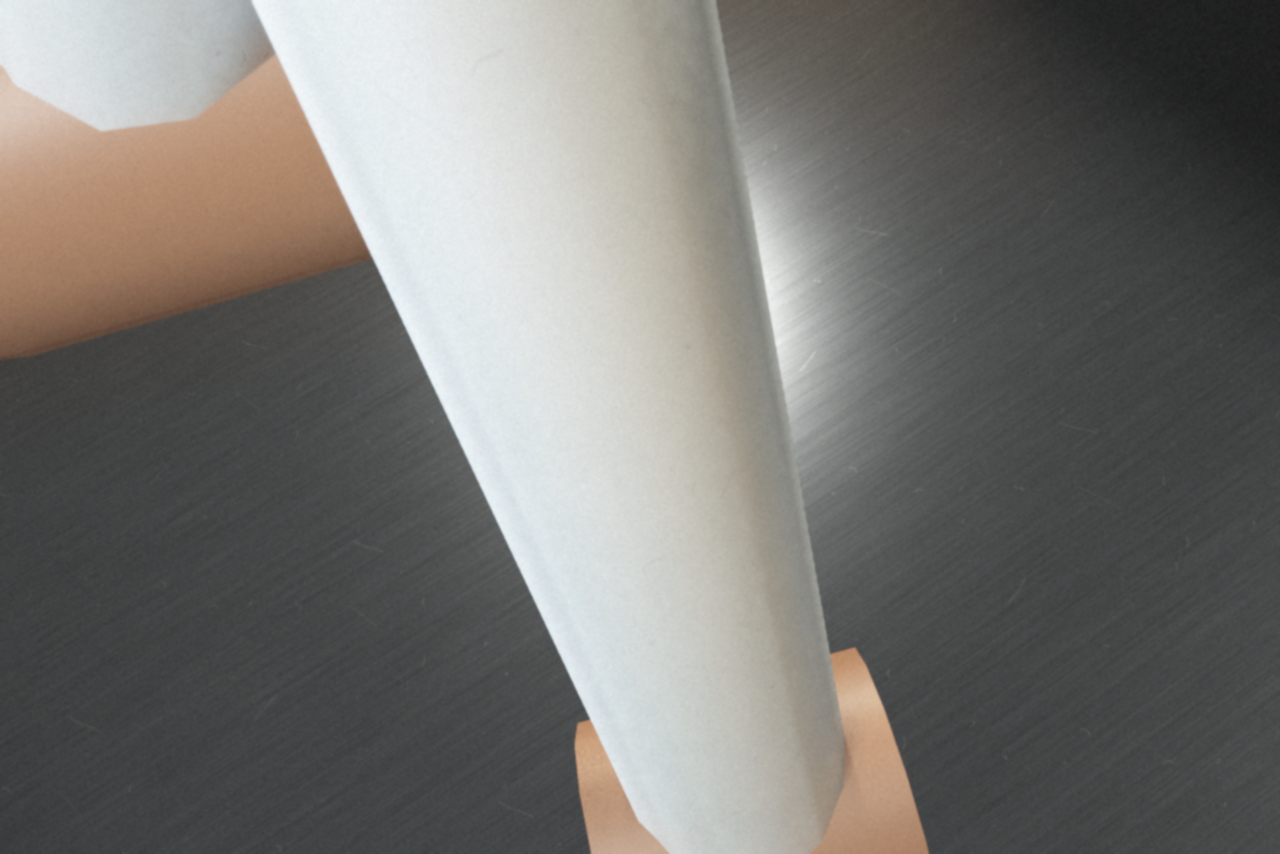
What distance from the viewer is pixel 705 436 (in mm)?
255

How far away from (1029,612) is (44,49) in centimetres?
57.8

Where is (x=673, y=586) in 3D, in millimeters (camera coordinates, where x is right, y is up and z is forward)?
(8, -37, 283)

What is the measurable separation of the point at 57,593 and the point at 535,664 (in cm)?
32.6

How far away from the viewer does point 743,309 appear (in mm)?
248

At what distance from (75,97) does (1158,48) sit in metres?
0.821

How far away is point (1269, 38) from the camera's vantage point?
2.808 ft

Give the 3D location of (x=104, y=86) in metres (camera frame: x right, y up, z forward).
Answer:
(-0.100, 0.064, 0.229)

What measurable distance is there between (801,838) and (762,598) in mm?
131

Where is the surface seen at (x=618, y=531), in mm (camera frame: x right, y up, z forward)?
(-5, -23, 267)

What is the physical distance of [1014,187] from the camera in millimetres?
825

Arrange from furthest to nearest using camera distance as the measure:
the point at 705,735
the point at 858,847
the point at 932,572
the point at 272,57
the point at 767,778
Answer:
the point at 932,572
the point at 858,847
the point at 767,778
the point at 705,735
the point at 272,57

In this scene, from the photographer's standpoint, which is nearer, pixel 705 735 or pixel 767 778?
pixel 705 735

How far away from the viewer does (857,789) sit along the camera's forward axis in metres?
0.405

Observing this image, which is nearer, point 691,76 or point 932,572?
point 691,76

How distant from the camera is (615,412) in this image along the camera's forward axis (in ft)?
0.788

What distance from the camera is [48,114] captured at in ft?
0.779

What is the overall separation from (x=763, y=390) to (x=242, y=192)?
0.384 feet

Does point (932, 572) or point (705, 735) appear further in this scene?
point (932, 572)

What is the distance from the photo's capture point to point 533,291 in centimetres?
21.6

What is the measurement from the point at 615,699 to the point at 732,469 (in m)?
0.092

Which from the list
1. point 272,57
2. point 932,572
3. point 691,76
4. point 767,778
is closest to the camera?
point 691,76

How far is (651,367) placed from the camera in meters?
0.235
